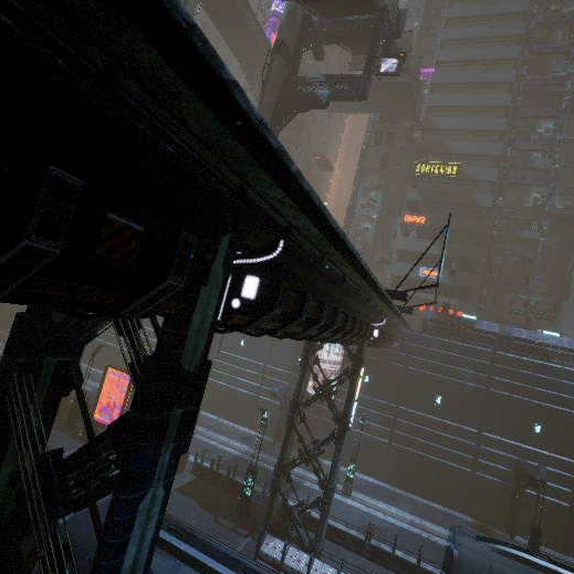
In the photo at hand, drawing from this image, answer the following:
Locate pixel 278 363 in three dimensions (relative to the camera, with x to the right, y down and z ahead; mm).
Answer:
(-734, 6951, 32818)

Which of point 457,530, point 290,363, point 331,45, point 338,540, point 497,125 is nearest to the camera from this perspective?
point 338,540

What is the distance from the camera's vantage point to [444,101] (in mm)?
40609

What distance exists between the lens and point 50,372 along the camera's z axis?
19.4ft

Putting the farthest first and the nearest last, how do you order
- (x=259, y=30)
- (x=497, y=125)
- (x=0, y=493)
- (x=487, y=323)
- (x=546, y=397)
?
(x=259, y=30), (x=497, y=125), (x=487, y=323), (x=546, y=397), (x=0, y=493)

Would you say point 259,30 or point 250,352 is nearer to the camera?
point 250,352

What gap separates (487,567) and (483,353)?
13154 millimetres

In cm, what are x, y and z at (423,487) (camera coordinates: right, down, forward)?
(1033, 1505, 2682)

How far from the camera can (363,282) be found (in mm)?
10033

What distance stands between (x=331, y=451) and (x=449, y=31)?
49.4 m

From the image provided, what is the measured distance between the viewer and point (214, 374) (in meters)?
34.9

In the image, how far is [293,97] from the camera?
2293 centimetres

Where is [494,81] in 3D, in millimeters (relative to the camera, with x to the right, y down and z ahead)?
(23799, -23534, 38804)

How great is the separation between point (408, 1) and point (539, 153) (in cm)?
2751

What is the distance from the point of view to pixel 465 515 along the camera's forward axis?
25338 mm

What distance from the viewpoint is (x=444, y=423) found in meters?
26.8

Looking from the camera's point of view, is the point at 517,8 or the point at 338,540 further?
the point at 517,8

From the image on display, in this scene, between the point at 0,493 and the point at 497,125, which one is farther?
the point at 497,125

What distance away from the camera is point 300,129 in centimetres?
5126

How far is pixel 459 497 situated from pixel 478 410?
6310 millimetres

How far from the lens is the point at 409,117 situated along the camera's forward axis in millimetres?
41921

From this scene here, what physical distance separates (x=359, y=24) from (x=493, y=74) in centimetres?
2348

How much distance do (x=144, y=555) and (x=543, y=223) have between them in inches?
1693
